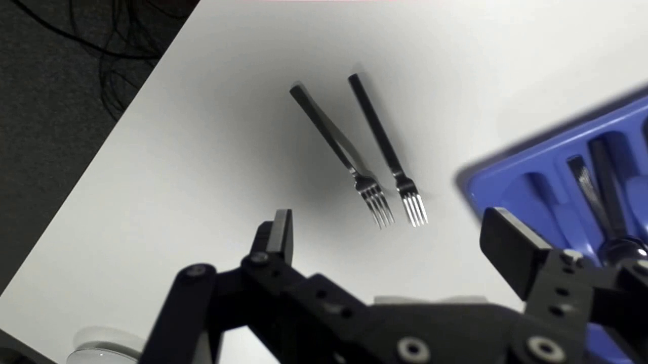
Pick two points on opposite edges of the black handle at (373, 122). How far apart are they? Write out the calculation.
Real span ≈ 12.8 cm
Opposite edges: (351, 75), (399, 176)
Span in pixels = √((399 - 351)² + (176 - 75)²) = 112 px
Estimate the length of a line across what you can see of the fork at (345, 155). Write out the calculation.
Real span ≈ 20.7 cm
Opposite edges: (299, 85), (390, 224)
Span in pixels = √((390 - 299)² + (224 - 85)²) = 166 px
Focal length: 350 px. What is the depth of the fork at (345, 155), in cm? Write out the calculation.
Distance from the camera = focal length × real span / span in pixels = 350 × 20.7 / 166 = 43.6 cm
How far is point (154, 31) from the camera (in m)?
1.276
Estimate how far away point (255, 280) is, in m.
0.105
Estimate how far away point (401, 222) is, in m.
0.443
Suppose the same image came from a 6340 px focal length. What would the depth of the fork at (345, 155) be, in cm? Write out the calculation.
Distance from the camera = focal length × real span / span in pixels = 6340 × 20.7 / 166 = 790.6 cm
